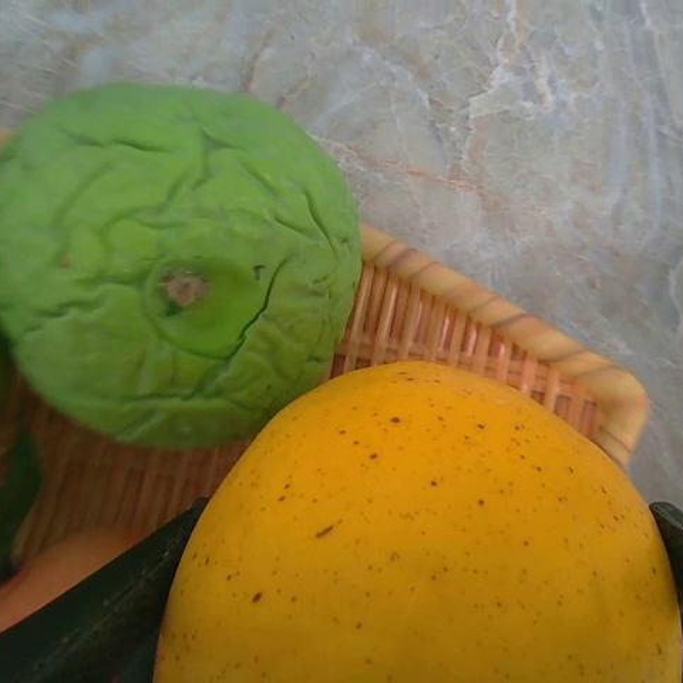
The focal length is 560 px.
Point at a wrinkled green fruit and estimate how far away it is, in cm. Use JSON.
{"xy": [171, 263], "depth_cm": 8.4}
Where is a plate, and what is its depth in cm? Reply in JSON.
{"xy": [475, 336], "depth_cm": 14.7}
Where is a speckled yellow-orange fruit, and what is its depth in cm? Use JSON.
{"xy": [420, 542], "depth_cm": 6.7}
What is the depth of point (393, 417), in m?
0.080
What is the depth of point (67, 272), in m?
0.080
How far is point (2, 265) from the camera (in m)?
0.084
